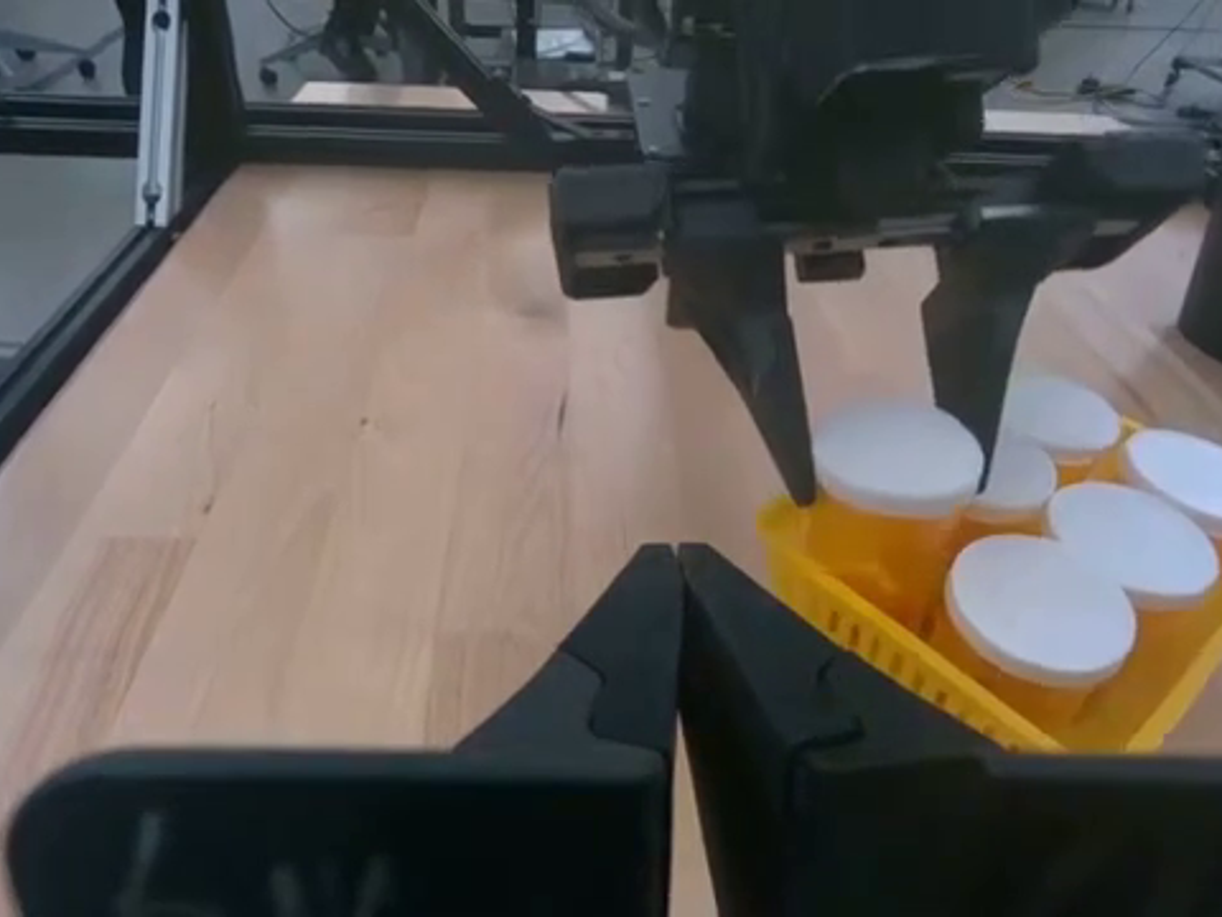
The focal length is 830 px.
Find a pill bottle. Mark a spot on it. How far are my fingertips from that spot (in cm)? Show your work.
Where the fingertips would meet: at (669, 597), depth: about 10.9 cm
Pill bottle: at (894, 449), depth: about 23.6 cm
Ahead = object depth - fingertip depth = 23.6 - 10.9 = 12.7 cm
Right of the fingertips: about 7.7 cm
Down from the fingertips: about -2.1 cm
Total distance = sqrt(ahead^2 + right^2 + down^2) = sqrt(12.7^2 + 7.7^2 + (-2.1)^2) = 15.0 cm
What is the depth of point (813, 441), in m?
0.240
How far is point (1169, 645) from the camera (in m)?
0.234
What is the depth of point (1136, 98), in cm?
357.9
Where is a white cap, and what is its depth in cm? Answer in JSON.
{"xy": [1042, 612], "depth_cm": 21.6}
